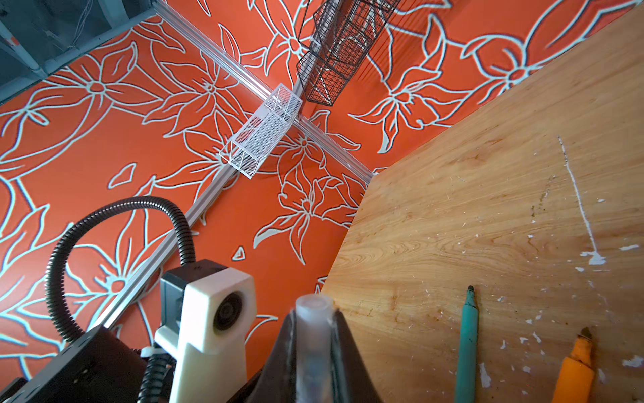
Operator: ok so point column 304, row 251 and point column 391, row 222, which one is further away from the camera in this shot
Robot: My answer is point column 304, row 251.
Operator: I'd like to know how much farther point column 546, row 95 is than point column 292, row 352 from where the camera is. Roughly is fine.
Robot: 282 mm.
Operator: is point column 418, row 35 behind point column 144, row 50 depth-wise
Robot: No.
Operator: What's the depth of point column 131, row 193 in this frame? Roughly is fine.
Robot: The camera is 604 mm from point column 131, row 193.
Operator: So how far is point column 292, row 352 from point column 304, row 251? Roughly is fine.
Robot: About 675 mm, straight-line.
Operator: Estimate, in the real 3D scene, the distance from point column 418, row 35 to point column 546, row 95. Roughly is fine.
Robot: Roughly 263 mm in a straight line.
